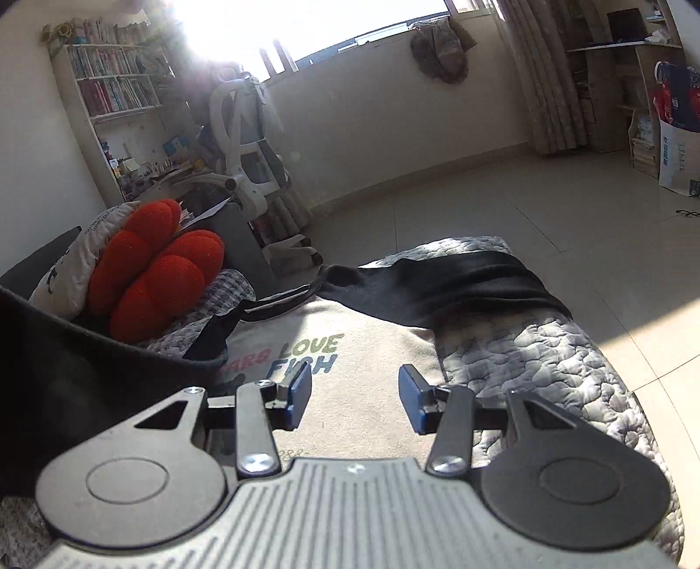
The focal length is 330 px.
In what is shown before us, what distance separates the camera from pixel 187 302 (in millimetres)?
616

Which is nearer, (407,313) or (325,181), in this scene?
(407,313)

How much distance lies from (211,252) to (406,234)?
104.4 centimetres

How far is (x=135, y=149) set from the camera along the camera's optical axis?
150.1cm

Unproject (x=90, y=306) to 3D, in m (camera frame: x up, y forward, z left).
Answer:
(-0.038, 0.586, 0.621)

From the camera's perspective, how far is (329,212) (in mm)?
2289

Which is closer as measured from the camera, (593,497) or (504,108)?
(593,497)

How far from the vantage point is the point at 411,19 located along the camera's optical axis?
1576 mm

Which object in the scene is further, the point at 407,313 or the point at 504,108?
the point at 504,108

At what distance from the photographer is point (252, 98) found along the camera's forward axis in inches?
49.10

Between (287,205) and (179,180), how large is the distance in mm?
862

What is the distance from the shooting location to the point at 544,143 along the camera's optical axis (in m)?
1.659

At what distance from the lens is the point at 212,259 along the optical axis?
2.259 ft

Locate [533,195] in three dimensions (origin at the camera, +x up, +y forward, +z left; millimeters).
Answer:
(464, 1376, -884)

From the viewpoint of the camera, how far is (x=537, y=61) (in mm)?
1357

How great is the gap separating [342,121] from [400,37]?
72.2 cm

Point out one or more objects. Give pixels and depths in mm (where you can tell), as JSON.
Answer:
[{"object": "red plush cushion", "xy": [153, 276], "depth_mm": 588}, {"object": "white pillow", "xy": [66, 272]}, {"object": "shirt", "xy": [359, 350], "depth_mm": 307}]

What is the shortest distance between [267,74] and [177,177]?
115.4 centimetres
